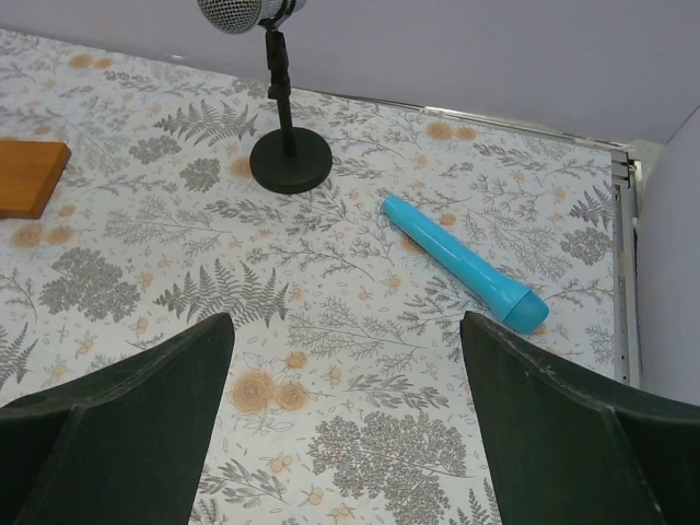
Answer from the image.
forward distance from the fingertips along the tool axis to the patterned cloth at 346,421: 7.9 centimeters
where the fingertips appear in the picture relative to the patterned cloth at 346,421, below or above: above
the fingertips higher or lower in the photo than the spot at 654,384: higher
